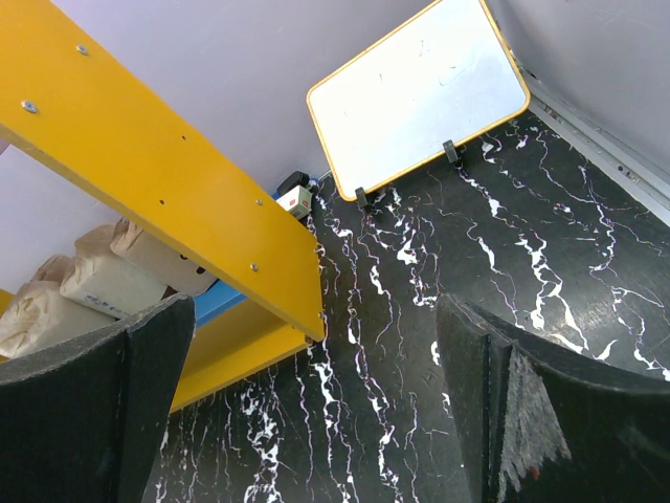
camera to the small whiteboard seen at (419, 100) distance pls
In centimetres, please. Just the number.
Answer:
59.4
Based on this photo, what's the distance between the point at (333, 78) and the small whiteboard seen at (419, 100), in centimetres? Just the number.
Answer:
15.4
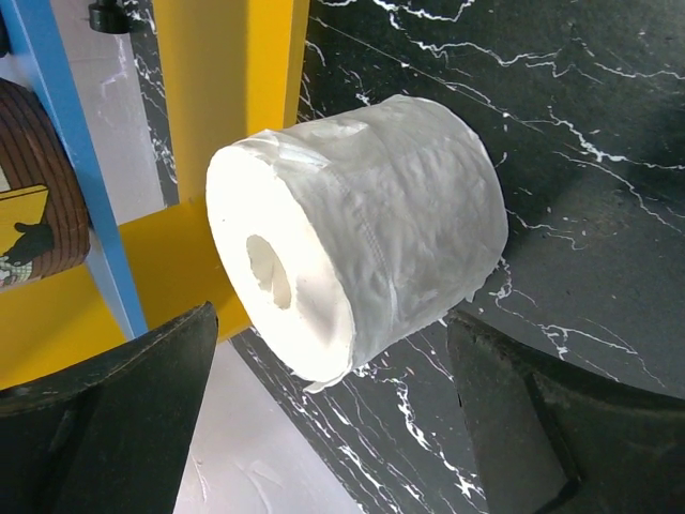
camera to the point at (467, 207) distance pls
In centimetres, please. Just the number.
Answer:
17.5
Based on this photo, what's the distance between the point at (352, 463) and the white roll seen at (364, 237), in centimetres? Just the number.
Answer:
40.6
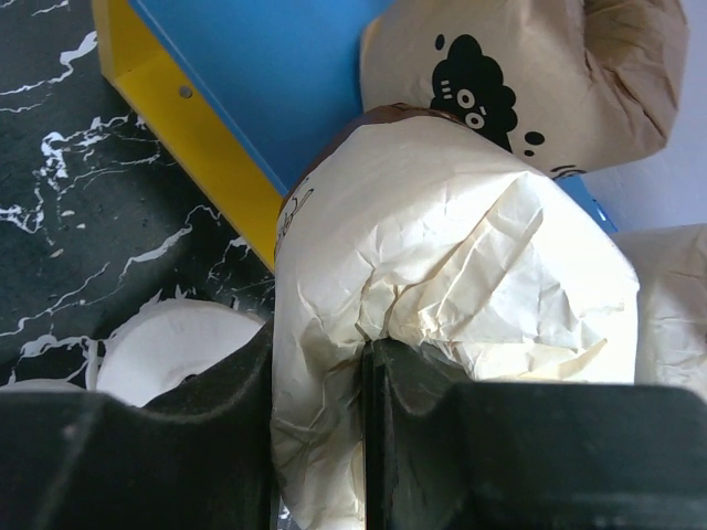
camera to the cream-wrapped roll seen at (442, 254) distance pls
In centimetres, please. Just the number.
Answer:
9.9
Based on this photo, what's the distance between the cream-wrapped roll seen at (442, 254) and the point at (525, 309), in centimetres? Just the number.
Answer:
2.4
